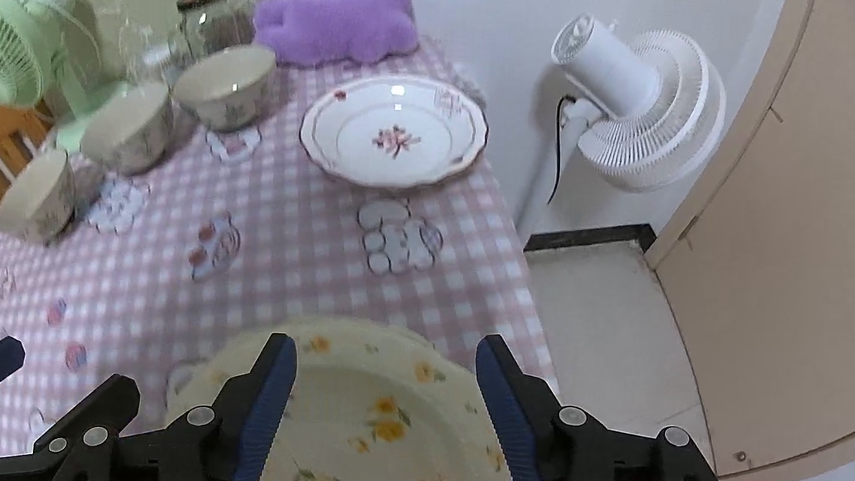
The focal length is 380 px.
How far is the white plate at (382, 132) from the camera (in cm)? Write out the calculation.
Physical size ≈ 17.4 cm
Edge pixels: (300, 132), (487, 132)
Size in pixels = 487 - 300 = 187 px
Depth = focal length · physical size / size in pixels = 380 · 17.4 / 187 = 35.4 cm
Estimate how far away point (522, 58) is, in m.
0.582
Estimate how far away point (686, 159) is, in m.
0.372
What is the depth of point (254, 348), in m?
0.209
